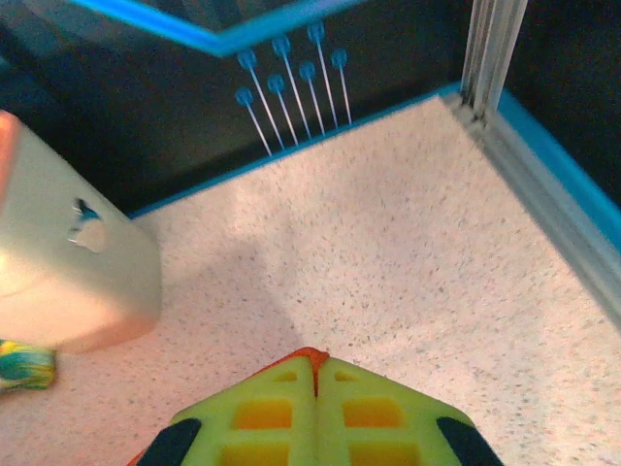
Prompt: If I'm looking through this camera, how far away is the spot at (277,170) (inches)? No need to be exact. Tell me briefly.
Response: Somewhere near 18 inches.

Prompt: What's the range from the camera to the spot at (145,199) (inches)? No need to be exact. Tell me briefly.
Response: Maybe 19 inches.

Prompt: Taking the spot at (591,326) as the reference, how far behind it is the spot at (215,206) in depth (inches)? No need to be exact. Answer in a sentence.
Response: I'd say 6 inches.

